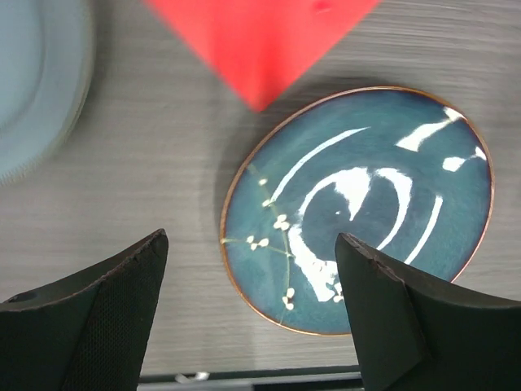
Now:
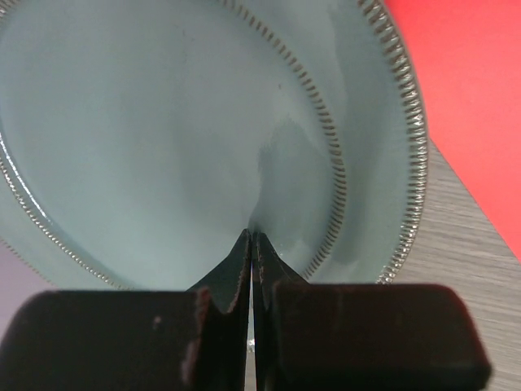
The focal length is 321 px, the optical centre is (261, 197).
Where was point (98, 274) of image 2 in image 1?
out of view
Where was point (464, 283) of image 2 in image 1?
[171, 71]
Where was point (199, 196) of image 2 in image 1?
out of view
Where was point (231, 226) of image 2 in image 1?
out of view
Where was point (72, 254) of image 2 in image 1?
out of view
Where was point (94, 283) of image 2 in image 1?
out of view
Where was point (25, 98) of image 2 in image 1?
out of view
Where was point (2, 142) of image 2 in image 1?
out of view
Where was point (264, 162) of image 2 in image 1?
out of view
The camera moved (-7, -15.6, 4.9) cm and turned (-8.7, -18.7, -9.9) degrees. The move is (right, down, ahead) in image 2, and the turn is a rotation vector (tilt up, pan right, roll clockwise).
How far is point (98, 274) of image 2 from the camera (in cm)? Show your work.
Match in image 1: out of view, so can't triangulate
Depth by eye: about 19.2 cm
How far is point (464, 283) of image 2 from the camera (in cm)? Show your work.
Match in image 1: (171, 71)
Lens distortion: small
Without the rotation = (171, 71) rotated by (8.7, 18.7, 9.9) degrees = (303, 10)
Shift in y = 10 - 283 = -273 px
Pixels from centre = 10 - 197 = -187 px
Depth = (focal length * move down - pixels from centre * move ahead) / shift = (321 * (-15.6) - (-187) * 4.9) / (-273) = (-5007.6 - (-916.3)) / (-273) = -4091.3 / (-273) = 15.0 cm
